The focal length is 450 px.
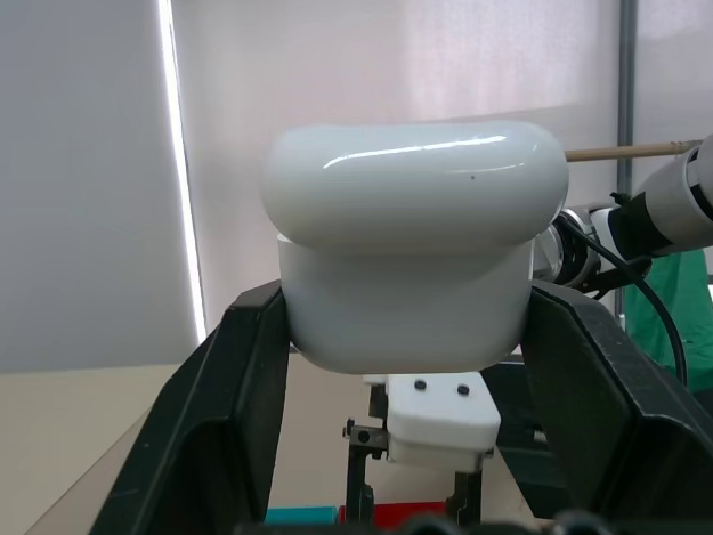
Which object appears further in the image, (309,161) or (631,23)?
(631,23)

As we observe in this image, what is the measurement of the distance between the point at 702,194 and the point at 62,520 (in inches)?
20.64

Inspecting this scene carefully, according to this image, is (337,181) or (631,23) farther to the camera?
(631,23)

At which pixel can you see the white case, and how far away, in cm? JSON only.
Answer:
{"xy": [415, 240], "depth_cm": 7.6}

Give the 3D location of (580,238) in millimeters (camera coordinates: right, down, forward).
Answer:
(165, -21, 328)

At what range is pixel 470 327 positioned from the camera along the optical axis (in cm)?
8.9

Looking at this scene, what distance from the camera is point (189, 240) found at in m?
1.035

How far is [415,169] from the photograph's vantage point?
0.070m

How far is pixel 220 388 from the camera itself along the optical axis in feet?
0.209

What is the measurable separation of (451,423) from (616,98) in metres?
1.085

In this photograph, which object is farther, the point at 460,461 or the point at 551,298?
the point at 460,461

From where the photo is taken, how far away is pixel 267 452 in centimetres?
7.5

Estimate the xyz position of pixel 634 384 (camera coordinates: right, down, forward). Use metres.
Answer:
(0.038, 0.016, 0.060)

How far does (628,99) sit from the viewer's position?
3.285ft

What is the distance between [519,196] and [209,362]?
55mm

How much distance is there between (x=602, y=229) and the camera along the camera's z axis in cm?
33.7

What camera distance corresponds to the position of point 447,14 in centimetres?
96.9
